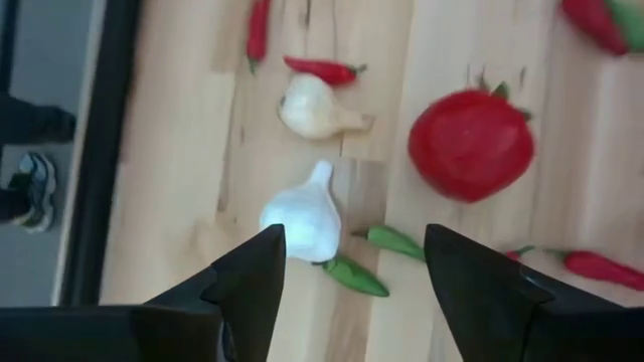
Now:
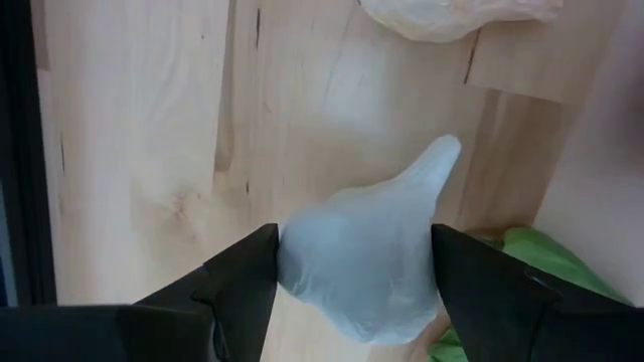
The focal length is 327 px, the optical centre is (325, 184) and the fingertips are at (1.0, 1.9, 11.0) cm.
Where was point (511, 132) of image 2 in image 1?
[364, 177]
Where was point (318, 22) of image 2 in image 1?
[271, 134]
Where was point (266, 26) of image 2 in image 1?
[246, 136]
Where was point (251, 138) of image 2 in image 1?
[238, 191]
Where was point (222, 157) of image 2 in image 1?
[222, 203]
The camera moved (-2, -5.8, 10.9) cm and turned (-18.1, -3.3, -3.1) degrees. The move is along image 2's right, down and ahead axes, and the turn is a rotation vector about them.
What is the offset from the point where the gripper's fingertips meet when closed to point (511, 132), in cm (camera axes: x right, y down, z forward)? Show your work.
In image 1: (364, 177)
Lens distortion: small
Corrected for the turn = (364, 177) rotated by (18.1, 3.3, 3.1) degrees = (390, 72)
Shift in x = 390 − 511 = -121 px
Pixels from centre = 390 − 325 = 65 px
Depth = (focal length × move right − pixels from centre × move ahead) / shift = (327 × (-2) − 65 × 10.9) / (-121) = (-654 − 708.5) / (-121) = -1362.5 / (-121) = 11.3 cm
Right of the camera = (x − centre x) × depth / focal length = (511 − 325) × 11.3 / 327 = 6.4 cm
Down from the camera = (y − centre y) × depth / focal length = (132 − 184) × 11.3 / 327 = -1.8 cm
Offset = (right, down, depth) − fingertips = (6.4, -1.8, 11.3) − (1.0, 1.9, 11.0) = (5.4, -3.7, 0.3) cm
Is that point where the fingertips would close? no
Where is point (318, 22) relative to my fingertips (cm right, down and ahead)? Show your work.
In image 1: (271, 134)
Lens distortion: small
Corrected for the turn = (271, 134) rotated by (18.1, 3.3, 3.1) degrees = (292, 17)
Shift in x = 292 − 318 = -26 px
Pixels from centre = 292 − 325 = -33 px
Depth = (focal length × move right − pixels from centre × move ahead) / shift = (327 × (-2) − (-33) × 10.9) / (-26) = (-654 − (-359.7)) / (-26) = -294.3 / (-26) = 11.3 cm
Right of the camera = (x − centre x) × depth / focal length = (318 − 325) × 11.3 / 327 = -0.2 cm
Down from the camera = (y − centre y) × depth / focal length = (22 − 184) × 11.3 / 327 = -5.6 cm
Offset = (right, down, depth) − fingertips = (-0.2, -5.6, 11.3) − (1.0, 1.9, 11.0) = (-1.2, -7.5, 0.3) cm
Is that point where the fingertips would close? no
